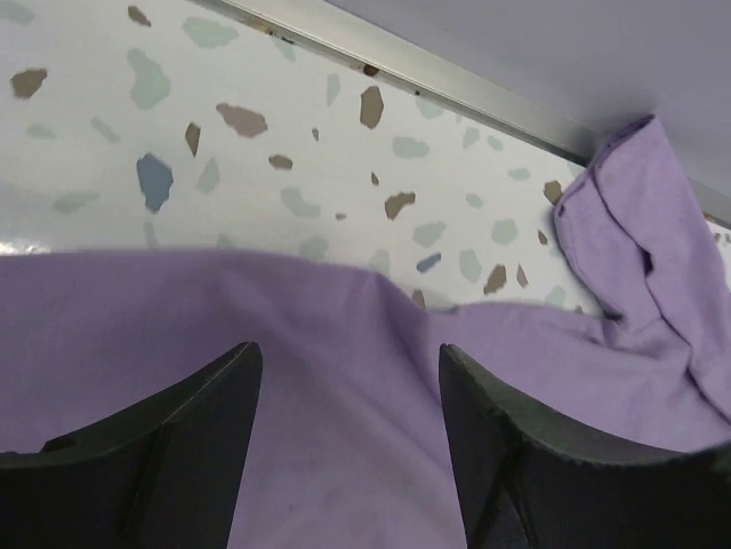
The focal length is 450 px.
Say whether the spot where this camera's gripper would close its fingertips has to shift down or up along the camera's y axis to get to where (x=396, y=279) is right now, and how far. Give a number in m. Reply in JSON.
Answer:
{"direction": "up", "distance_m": 0.024}

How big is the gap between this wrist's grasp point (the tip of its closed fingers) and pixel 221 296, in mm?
66

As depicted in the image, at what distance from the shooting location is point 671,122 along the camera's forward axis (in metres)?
0.275

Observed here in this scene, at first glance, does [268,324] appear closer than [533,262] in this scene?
Yes

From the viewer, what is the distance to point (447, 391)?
132mm

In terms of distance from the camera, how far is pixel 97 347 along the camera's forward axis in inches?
6.40

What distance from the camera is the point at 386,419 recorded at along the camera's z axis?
0.219 m

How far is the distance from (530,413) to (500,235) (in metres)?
0.174

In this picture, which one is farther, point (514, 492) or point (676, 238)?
point (676, 238)

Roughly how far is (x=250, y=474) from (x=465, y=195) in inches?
6.70

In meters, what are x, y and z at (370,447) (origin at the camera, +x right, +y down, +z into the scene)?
(-0.001, 0.082, 0.215)

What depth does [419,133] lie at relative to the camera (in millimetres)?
223

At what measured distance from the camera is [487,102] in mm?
244

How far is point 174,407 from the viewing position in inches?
3.52

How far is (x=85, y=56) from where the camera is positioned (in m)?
0.158

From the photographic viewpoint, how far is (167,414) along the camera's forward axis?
8.6 cm

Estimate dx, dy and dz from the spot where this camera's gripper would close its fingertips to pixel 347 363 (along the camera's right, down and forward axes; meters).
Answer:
(-0.004, 0.015, 0.060)

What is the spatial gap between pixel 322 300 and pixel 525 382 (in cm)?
13.7

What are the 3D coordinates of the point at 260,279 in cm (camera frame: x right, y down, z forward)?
(-4.7, 0.1, 18.9)

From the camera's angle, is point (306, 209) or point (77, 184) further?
point (306, 209)

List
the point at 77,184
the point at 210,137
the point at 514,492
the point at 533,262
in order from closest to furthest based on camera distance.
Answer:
1. the point at 514,492
2. the point at 77,184
3. the point at 210,137
4. the point at 533,262

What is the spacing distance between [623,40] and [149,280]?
0.236 m

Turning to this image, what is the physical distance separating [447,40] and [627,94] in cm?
11.3

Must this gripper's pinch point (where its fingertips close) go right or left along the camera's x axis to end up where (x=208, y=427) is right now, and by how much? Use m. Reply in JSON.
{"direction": "left", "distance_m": 0.029}

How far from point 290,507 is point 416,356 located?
90 mm

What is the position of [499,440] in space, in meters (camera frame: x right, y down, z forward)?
(0.023, 0.030, 0.082)

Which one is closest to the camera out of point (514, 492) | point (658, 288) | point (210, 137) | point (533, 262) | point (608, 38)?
point (514, 492)
